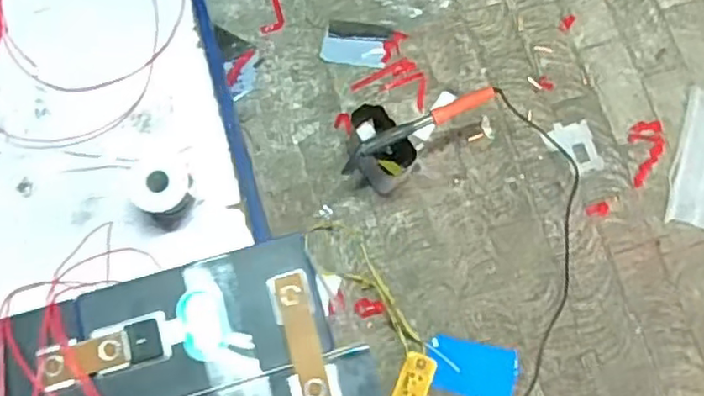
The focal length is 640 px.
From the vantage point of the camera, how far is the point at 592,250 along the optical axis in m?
1.340

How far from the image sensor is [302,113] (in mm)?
1390

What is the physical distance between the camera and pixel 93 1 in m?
0.656

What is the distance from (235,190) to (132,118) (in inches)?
5.06

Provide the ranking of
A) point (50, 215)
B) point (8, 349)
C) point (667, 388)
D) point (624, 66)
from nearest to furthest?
point (8, 349)
point (50, 215)
point (667, 388)
point (624, 66)

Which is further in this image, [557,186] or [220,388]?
[557,186]

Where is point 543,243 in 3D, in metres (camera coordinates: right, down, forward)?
(0.401, 0.094, 1.335)

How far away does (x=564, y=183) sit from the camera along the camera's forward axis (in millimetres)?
1354

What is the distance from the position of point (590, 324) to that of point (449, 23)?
28.27 inches

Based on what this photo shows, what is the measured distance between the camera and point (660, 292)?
52.24 inches

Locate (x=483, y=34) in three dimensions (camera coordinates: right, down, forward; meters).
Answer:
(0.299, -0.373, 1.437)

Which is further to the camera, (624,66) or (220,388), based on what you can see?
(624,66)

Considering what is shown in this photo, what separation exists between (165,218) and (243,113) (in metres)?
0.799

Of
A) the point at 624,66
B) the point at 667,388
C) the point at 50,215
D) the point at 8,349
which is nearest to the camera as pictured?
the point at 8,349

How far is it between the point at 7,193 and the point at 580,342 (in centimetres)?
108.3

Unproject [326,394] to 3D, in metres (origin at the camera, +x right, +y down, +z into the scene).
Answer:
(-0.016, 0.119, 0.388)

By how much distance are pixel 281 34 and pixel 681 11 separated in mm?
930

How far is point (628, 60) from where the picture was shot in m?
1.440

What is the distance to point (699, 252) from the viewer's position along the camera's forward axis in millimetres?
1341

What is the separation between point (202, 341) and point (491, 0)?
125.9 cm

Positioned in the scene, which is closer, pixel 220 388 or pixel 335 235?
pixel 220 388

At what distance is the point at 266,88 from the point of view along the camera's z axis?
55.07 inches

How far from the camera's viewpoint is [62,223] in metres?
0.606
